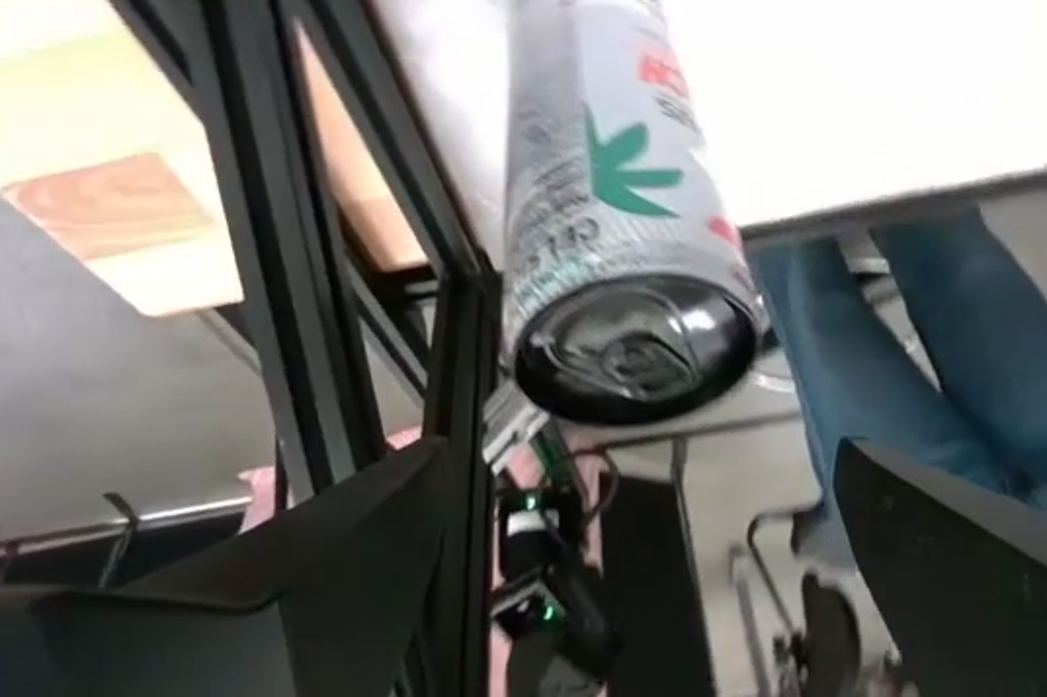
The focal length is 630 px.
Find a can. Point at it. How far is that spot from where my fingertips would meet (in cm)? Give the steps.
Where the fingertips would meet: at (638, 462), depth: about 11.0 cm
Can: at (628, 317), depth: about 14.7 cm
Ahead = object depth - fingertip depth = 14.7 - 11.0 = 3.7 cm
Right of the fingertips: about 0.1 cm
Down from the fingertips: about -2.7 cm
Total distance = sqrt(ahead^2 + right^2 + down^2) = sqrt(3.7^2 + 0.1^2 + (-2.7)^2) = 4.6 cm
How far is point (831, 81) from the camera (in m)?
0.266
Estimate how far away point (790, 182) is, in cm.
31.2
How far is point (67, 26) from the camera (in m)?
0.233
